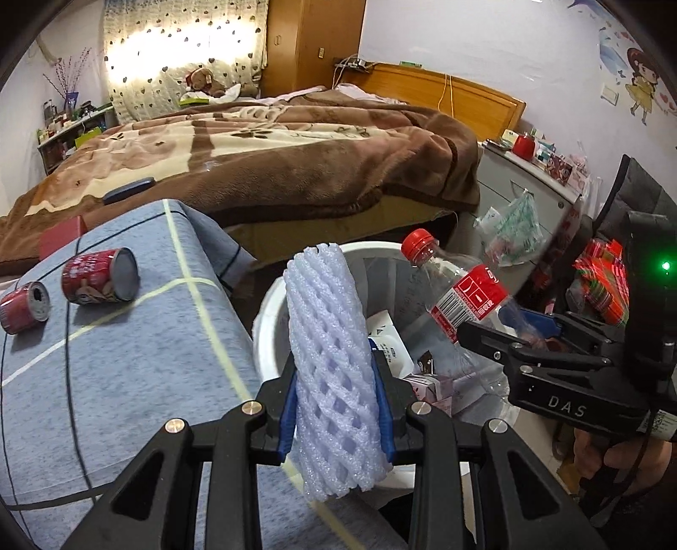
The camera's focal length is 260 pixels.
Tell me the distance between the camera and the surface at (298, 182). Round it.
~54cm
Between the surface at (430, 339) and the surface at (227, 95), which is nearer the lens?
the surface at (430, 339)
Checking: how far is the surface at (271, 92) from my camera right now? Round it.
~173cm
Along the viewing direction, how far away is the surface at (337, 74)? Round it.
~145cm
